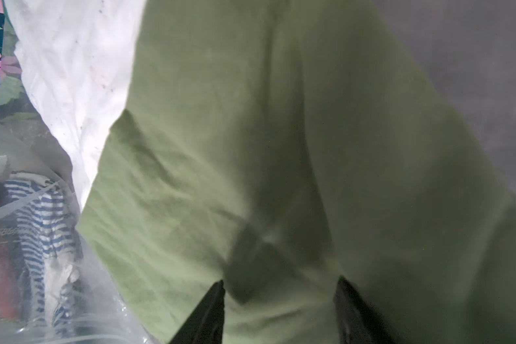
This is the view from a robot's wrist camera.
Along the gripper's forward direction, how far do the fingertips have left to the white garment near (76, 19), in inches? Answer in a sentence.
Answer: The gripper's remaining advance to be level with the white garment near (76, 19) is 4.2 inches.
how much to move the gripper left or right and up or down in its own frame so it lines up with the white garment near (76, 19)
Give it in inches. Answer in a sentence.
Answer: The alignment correction needed for the white garment near (76, 19) in the gripper's own frame is 5.1 inches left and 4.2 inches up.
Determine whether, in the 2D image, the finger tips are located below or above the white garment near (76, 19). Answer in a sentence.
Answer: In the 2D image, the finger tips are below the white garment near (76, 19).
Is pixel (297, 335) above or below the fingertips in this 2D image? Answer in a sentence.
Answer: In the 2D image, pixel (297, 335) is below the fingertips.
